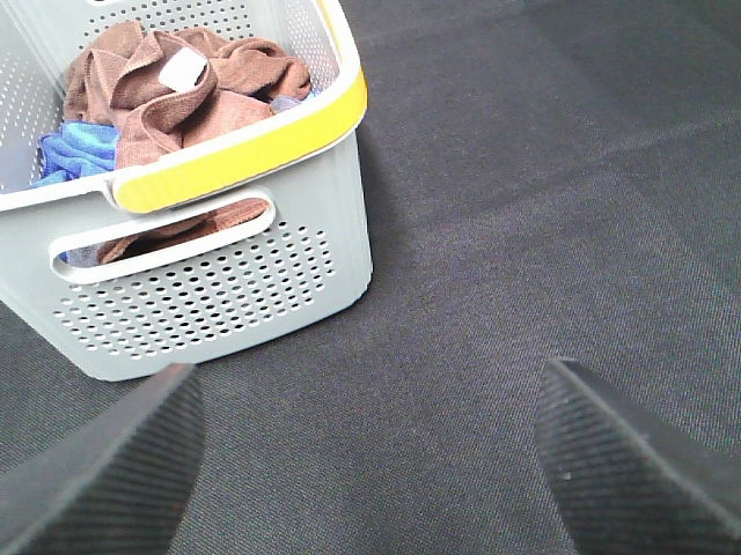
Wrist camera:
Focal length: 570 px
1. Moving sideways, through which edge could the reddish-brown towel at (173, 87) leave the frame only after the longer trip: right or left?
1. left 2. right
2. right
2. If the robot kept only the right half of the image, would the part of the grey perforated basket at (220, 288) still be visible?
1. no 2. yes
1. no
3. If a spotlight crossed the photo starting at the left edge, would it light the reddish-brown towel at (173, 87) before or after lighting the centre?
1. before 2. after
1. before
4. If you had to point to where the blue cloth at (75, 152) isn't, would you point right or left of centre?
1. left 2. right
2. right
